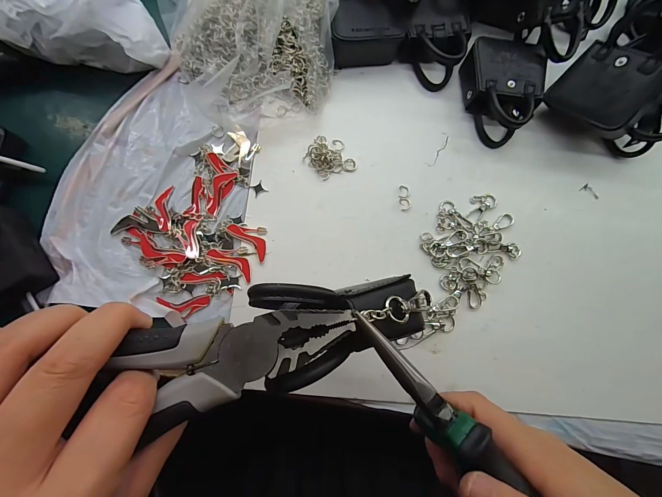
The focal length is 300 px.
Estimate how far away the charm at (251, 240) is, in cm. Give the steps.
Opposite edges: (226, 226), (264, 259)
Actual span: about 4.8 cm
Span in pixels = sqrt((264 - 226)^2 + (259 - 226)^2) = 50 px
Distance from the camera = focal length * actual span / span in pixels = 300 * 4.8 / 50 = 28.8 cm
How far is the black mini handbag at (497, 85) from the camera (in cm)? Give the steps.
Opposite edges: (498, 38), (498, 148)
Actual span: about 11.2 cm
Span in pixels = 148 - 38 = 110 px
Distance from the camera = focal length * actual span / span in pixels = 300 * 11.2 / 110 = 30.5 cm
